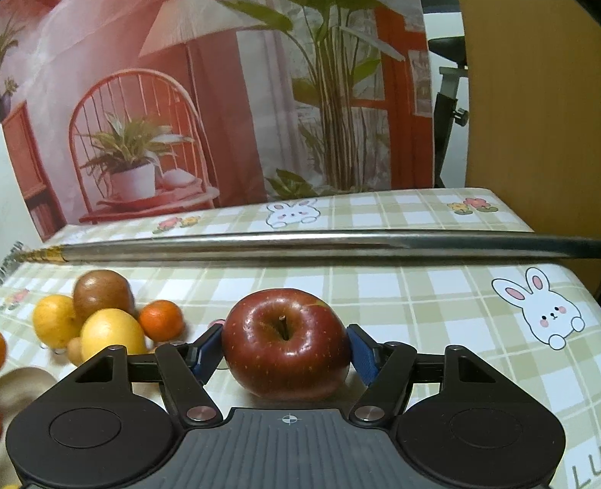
Q1. Which would the camera see as farther away: the surface at (305, 385) or the surface at (239, 184)? Use a full sentence.
A1. In this photo, of the surface at (305, 385) and the surface at (239, 184), the more distant one is the surface at (239, 184).

Q2. Is it the case that the surface at (70, 120) lies farther from the camera than the surface at (50, 338)? True or false?
A2. True

Q3. What's the depth of the surface at (254, 125) in this frame? Use a full sentence.
A3. From the lens, the surface at (254, 125) is about 56.9 centimetres away.

Q4. From this vantage point, how far off is the surface at (213, 164)? Use a full sentence.
A4. The estimated depth of the surface at (213, 164) from the camera is 61.7 centimetres.

